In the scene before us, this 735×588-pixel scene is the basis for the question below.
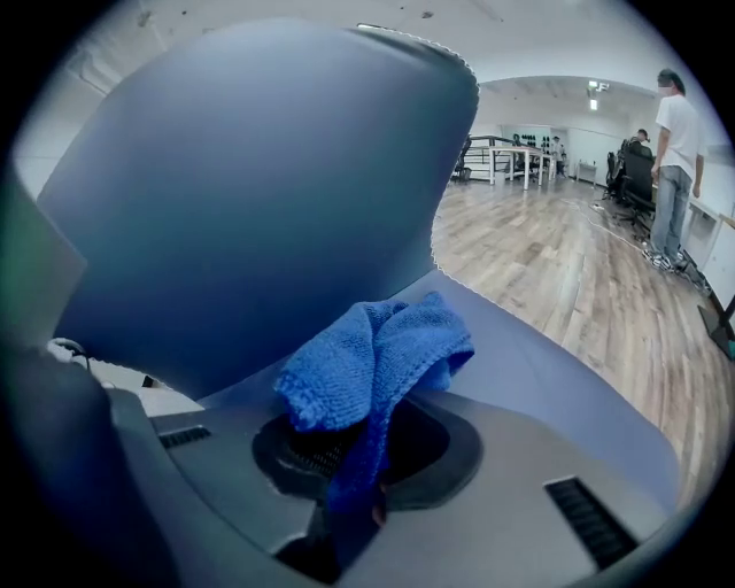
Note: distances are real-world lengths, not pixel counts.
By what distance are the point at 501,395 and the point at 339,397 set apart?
0.116 metres

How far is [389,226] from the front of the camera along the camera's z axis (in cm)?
15.7

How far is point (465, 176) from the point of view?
9.734 ft

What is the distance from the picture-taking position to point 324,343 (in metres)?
0.077

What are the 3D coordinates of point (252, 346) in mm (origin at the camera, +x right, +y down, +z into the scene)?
(-115, 49, 145)

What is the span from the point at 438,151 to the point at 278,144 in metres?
0.133

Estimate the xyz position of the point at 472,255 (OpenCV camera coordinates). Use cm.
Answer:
(63.3, -25.2, 98.4)

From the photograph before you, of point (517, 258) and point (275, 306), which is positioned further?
point (517, 258)

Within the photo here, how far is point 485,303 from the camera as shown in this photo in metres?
0.164

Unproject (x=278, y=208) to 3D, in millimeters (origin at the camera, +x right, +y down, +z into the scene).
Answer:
(-67, -63, 110)

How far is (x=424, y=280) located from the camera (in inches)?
8.06

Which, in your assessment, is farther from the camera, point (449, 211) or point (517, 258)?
point (449, 211)

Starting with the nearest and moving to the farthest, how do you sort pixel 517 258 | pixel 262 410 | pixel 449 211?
pixel 262 410
pixel 517 258
pixel 449 211

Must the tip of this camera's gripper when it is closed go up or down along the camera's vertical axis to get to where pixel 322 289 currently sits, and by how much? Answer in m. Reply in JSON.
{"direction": "up", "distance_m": 0.058}

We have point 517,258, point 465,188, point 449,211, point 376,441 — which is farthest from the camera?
point 465,188

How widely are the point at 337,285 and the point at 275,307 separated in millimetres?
59

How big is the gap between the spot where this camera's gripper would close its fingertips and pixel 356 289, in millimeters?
89

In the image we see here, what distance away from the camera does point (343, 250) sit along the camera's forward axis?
14.8 centimetres

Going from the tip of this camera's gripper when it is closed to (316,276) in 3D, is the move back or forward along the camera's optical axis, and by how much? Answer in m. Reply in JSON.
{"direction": "forward", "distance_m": 0.041}

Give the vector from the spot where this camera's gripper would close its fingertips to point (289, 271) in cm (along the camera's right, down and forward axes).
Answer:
(-6.0, -7.3, 2.8)

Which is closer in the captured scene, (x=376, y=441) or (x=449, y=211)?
(x=376, y=441)

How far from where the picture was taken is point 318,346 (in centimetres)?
7.6

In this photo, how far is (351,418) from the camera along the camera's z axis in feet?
0.208

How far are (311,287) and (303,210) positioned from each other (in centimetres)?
6.5

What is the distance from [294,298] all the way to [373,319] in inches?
3.32

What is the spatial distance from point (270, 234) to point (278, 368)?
5.02 inches

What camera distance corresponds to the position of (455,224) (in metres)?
1.402
